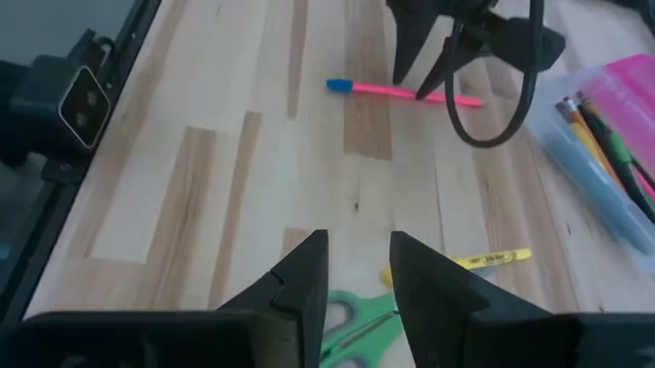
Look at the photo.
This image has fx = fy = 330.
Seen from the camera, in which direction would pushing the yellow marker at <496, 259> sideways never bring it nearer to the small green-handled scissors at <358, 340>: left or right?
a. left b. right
b.
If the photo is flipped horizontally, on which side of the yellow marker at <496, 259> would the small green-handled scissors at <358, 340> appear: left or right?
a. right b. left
a.
